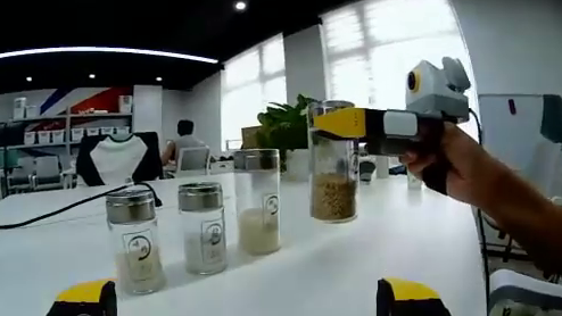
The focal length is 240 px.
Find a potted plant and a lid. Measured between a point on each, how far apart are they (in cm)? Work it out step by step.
Potted plant: pixel (282, 130), depth ≈ 94.0 cm
Lid: pixel (197, 197), depth ≈ 21.4 cm
Difference in the image plane ≈ 28.2 cm
Depth difference = 94.0 - 21.4 = 72.6 cm
Straight-line distance = √(difference in the image plane² + depth difference²) = √(28.2² + 72.6²) = 77.9 cm
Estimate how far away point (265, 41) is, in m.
3.295
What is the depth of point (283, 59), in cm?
302.1
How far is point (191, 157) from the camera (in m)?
2.670
